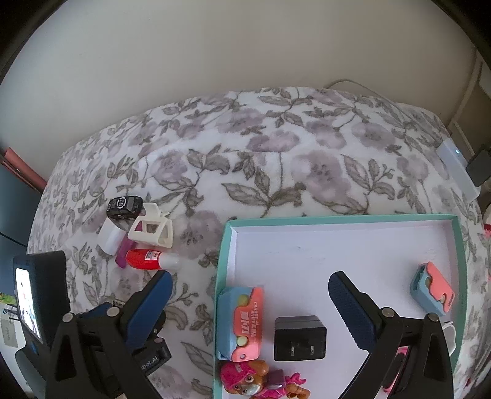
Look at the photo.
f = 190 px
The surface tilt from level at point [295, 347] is 1°.
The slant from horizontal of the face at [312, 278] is 0°.
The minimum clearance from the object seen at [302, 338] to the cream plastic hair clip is 14.1cm.
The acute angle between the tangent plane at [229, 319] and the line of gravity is 88°.
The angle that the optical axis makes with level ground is 61°.
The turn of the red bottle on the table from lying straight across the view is 2°.
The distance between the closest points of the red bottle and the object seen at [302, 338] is 11.6cm.
